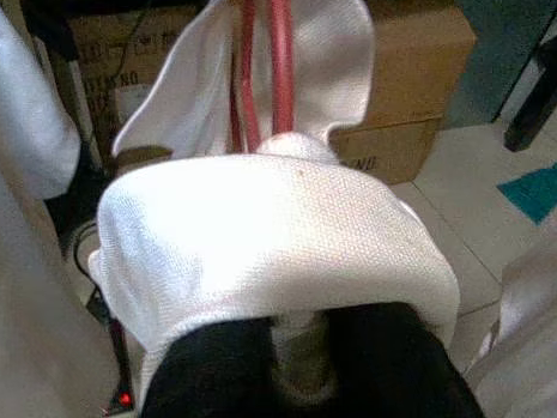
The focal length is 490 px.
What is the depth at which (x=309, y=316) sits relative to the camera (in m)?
0.06

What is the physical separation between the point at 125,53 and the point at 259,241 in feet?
3.19

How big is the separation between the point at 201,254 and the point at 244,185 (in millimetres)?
12

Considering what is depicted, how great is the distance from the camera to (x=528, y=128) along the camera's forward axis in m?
1.29

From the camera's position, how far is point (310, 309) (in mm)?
61

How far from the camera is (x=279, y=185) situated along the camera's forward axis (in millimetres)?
68

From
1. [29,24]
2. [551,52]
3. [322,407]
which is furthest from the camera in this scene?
[551,52]

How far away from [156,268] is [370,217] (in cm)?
3.3

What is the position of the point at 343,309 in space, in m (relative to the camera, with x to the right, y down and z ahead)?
(0.009, 0.014, 0.065)

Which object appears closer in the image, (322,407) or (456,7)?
(322,407)

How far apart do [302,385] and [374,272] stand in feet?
0.06

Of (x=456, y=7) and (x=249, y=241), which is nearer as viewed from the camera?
(x=249, y=241)

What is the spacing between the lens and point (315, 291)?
0.202 ft

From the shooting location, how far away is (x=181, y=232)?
0.223 feet

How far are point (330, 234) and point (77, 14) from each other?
0.96m

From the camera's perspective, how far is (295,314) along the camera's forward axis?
6.2 centimetres

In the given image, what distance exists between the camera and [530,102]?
4.168 ft

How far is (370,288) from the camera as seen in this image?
0.07 m

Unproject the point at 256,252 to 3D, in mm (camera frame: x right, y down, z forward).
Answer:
(-3, 5, 61)

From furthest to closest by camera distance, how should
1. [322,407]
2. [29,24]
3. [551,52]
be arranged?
[551,52] > [29,24] > [322,407]

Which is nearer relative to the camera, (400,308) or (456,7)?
(400,308)

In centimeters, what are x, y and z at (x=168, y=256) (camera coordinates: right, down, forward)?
(-1.6, 0.7, 6.9)

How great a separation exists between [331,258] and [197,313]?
0.02 meters
